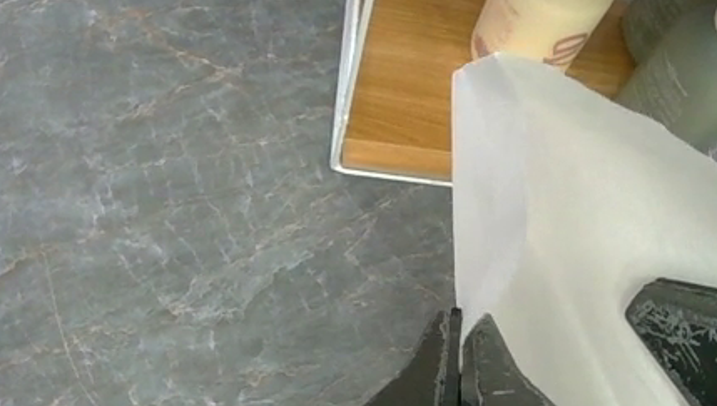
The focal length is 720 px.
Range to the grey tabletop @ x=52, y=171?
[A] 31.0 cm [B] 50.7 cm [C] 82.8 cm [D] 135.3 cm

B

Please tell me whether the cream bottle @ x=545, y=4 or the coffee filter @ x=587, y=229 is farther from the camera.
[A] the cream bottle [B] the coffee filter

A

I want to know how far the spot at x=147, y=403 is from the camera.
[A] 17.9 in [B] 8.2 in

A

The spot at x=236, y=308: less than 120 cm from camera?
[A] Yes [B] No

A

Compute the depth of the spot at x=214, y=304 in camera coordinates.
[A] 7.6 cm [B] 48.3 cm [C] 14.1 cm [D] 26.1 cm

B

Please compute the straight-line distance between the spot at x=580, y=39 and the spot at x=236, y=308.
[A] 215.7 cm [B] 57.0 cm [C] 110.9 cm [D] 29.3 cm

D

